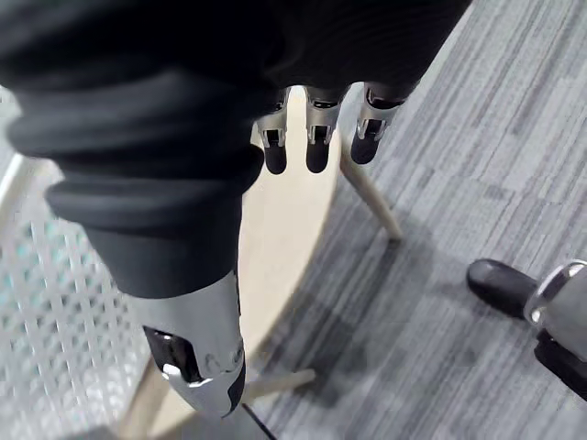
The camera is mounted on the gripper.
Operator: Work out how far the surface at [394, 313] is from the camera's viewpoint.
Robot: 0.54 metres
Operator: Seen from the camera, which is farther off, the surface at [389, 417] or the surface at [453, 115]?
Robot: the surface at [453, 115]
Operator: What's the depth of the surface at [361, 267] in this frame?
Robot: 0.59 metres
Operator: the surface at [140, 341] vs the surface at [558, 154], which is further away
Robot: the surface at [558, 154]
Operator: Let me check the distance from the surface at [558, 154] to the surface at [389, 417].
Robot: 0.56 metres
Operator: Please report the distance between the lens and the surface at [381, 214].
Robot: 0.43 metres
